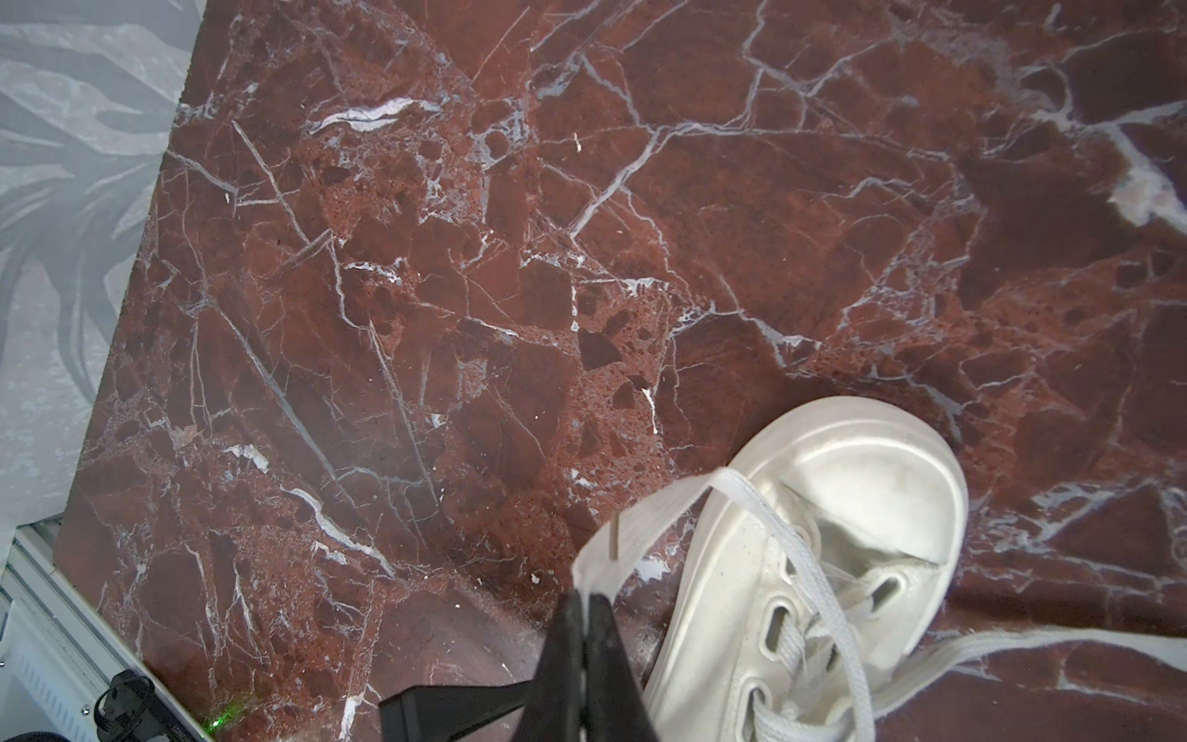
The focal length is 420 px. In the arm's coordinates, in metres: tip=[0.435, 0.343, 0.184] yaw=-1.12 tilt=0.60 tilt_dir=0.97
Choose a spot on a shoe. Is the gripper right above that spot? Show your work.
Shoe: at (830, 527)
Spot straight below the gripper: (662, 473)
Error right in the picture ≈ 0.080 m
Error up in the picture ≈ -0.010 m
Picture right, in the arm's axes = (cos(yaw), sin(yaw)) = (cos(-1.12), sin(-1.12)) = (0.436, -0.900)
Picture up, in the arm's axes = (-sin(yaw), cos(yaw)) = (0.900, 0.436)
Move = error right * picture right + error up * picture up = 0.080 * (0.436, -0.900) + (-0.010) * (0.900, 0.436) = (0.026, -0.076) m
New position = tip + move = (0.435, 0.343) + (0.026, -0.076) = (0.461, 0.267) m
Distance to move = sqrt(0.026^2 + (-0.076)^2) = 0.080 m
Lined up (within 0.02 m)? 0.080 >= 0.02, so no
